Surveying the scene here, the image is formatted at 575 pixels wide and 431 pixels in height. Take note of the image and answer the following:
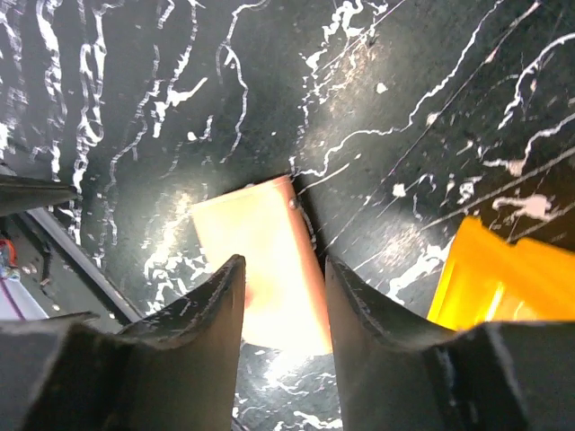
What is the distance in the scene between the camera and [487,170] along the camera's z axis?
0.488 feet

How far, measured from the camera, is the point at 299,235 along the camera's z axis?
0.635 ft

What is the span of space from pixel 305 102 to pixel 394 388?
0.152 metres

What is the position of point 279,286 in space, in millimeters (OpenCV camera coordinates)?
(-6, 39, 203)

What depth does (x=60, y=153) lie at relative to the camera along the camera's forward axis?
31.6 cm

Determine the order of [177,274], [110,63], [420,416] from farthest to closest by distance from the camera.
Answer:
[177,274]
[110,63]
[420,416]

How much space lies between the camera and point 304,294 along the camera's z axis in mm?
197

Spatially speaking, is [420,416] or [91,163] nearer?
[420,416]

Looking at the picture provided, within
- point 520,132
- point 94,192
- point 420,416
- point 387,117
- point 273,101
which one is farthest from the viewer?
point 94,192

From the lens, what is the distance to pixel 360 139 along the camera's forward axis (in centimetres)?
17.3

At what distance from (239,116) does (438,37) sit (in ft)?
0.363

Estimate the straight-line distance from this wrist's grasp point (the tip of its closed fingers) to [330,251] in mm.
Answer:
59

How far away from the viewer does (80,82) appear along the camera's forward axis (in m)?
0.268

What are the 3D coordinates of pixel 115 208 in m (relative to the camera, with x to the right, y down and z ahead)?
(-0.151, -0.009, 0.300)

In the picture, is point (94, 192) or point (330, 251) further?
point (94, 192)

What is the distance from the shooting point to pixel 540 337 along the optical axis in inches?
1.32

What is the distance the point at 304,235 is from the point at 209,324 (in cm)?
12.2

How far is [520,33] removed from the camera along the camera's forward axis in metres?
0.129

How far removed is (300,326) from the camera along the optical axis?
205 mm

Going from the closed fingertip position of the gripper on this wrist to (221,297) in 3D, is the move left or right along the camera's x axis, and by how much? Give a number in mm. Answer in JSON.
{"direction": "left", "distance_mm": 17}

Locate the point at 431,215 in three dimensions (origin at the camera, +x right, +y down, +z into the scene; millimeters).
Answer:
(67, -2, 167)

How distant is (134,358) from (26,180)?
20.6 centimetres

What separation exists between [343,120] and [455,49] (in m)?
0.056

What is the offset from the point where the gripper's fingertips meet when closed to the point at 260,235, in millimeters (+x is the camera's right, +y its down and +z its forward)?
(-15, -10, 50)

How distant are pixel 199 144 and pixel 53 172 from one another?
0.200 meters

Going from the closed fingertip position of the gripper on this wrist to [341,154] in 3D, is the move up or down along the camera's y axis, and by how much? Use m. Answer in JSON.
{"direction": "up", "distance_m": 0.052}

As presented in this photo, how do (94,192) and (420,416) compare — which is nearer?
(420,416)
